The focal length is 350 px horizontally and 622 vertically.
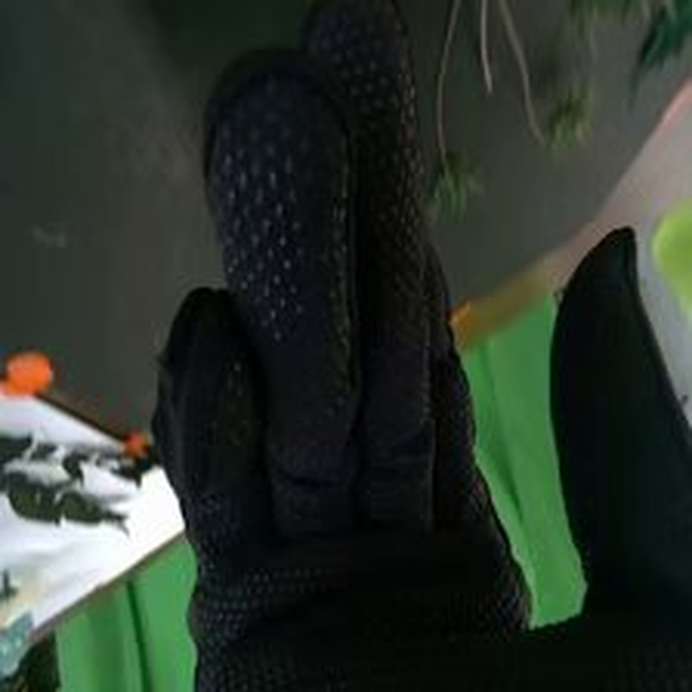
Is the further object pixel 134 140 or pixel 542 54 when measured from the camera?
pixel 542 54

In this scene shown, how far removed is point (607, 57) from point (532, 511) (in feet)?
3.878

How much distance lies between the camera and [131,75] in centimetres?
10.7

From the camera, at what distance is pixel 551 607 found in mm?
1140

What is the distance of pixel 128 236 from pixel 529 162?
9.35 inches

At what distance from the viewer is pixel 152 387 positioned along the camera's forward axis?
20.4 centimetres

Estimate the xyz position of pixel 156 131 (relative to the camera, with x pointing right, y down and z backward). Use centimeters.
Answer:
(-6.7, -4.2, -12.1)

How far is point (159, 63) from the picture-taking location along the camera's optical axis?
0.355 ft

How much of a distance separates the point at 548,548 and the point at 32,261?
53.94 inches

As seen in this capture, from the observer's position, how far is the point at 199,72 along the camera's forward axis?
0.382ft

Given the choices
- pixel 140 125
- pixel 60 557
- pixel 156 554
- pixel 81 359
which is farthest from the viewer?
pixel 156 554

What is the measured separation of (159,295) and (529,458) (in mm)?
1306

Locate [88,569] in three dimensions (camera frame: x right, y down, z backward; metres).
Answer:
(-0.251, 0.122, -0.331)

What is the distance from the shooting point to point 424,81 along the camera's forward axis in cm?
16.1

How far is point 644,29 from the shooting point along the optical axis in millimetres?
202

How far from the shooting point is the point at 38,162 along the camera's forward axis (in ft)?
0.365

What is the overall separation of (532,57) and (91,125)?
19.5 cm

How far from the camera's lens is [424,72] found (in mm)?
158

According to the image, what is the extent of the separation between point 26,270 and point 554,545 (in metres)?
1.380

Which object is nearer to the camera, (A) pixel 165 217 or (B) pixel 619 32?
(A) pixel 165 217

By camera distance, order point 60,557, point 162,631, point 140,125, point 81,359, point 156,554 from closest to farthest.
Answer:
point 140,125, point 81,359, point 60,557, point 156,554, point 162,631

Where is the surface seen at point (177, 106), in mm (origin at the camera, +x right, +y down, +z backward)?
(-58, -45, -118)

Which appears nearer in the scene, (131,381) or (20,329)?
(20,329)
